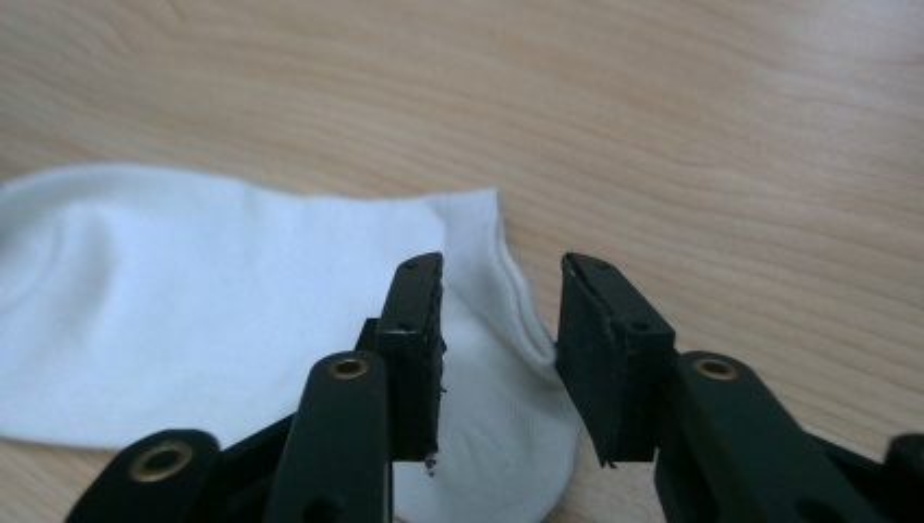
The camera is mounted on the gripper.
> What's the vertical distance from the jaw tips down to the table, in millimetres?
20
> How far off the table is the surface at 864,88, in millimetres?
0
